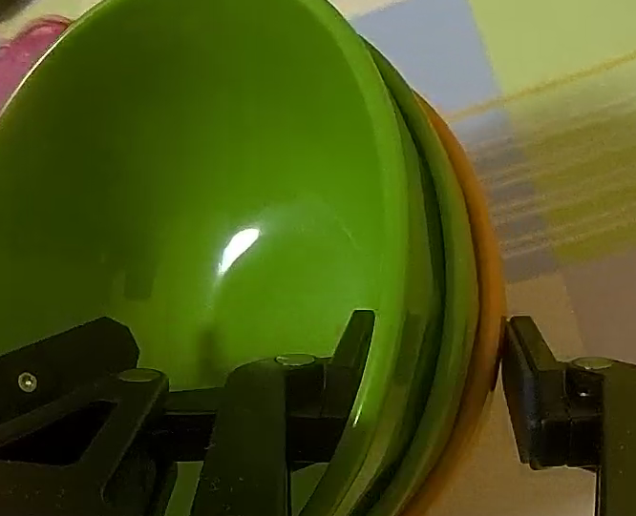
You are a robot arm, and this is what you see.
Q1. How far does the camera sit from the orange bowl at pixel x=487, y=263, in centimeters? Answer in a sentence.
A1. The camera sees the orange bowl at pixel x=487, y=263 at a depth of 12.3 cm.

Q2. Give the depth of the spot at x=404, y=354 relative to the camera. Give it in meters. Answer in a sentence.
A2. Along the camera's viewing axis, the spot at x=404, y=354 is 0.100 m out.

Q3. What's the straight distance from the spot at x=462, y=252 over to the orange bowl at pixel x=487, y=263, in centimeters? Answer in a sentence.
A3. From the spot at x=462, y=252 to the orange bowl at pixel x=487, y=263 it is 1.1 cm.

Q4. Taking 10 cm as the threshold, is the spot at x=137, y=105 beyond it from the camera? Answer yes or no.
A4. Yes

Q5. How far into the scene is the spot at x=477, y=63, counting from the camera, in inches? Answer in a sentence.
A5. The distance between the lens and the spot at x=477, y=63 is 11.3 in.

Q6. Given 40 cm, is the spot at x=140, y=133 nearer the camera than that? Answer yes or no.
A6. Yes

